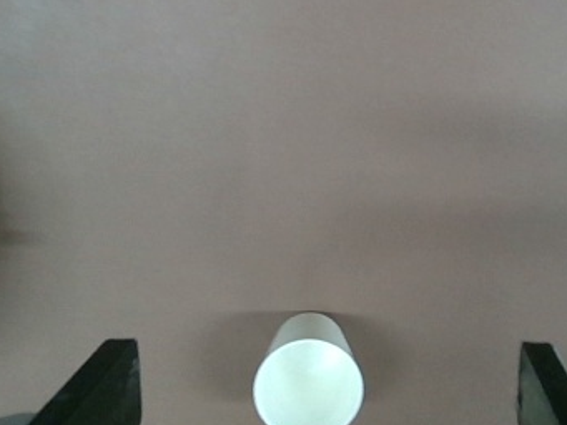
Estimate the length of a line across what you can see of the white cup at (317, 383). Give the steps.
Real size ≈ 7.6 cm
Edge pixels: (266, 357), (361, 405)
Apparent size = √((361 - 266)² + (405 - 357)²) = 106 px
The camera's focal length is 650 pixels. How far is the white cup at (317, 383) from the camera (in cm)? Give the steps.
Distance from the camera = focal length · real size / apparent size = 650 · 7.6 / 106 = 46.6 cm
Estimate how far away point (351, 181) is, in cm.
53.4
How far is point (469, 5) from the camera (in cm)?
53.1
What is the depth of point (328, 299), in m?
0.54
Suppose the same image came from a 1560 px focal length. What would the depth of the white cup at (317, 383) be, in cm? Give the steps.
Distance from the camera = focal length · real size / apparent size = 1560 · 7.6 / 106 = 111.8 cm
